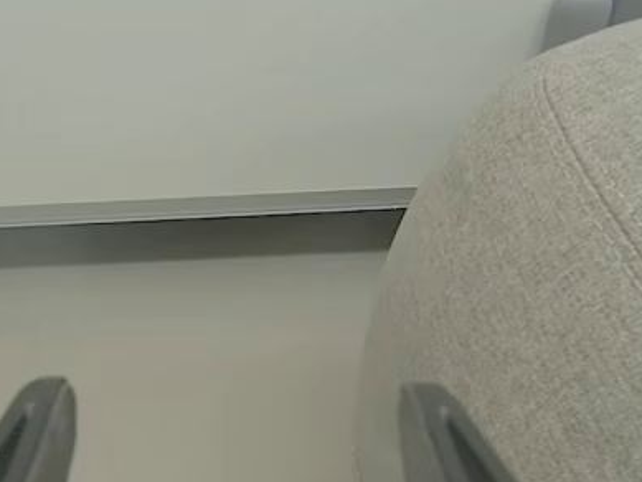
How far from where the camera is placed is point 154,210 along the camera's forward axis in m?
0.66

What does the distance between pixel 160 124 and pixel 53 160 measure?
8.9 centimetres

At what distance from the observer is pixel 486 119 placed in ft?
1.05

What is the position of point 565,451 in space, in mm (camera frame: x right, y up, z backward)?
(63, -55, -215)

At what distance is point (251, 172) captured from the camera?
0.65 m

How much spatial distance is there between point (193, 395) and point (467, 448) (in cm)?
52.1

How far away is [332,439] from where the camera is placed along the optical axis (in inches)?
22.53

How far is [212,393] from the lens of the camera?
59.6cm

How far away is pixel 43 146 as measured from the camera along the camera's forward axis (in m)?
0.60

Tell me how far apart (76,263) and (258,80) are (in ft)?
0.79

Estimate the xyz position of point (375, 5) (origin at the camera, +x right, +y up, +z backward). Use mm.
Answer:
(35, 156, -576)

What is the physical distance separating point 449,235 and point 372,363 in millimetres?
94

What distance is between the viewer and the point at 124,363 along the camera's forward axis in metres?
0.61

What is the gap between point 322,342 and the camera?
0.64 meters

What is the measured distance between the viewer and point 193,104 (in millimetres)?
601

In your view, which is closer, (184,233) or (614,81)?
(614,81)

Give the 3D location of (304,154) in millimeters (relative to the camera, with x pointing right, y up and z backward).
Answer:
(-14, 65, -641)

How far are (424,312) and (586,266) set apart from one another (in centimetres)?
7.6

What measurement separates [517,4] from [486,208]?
1.138 feet
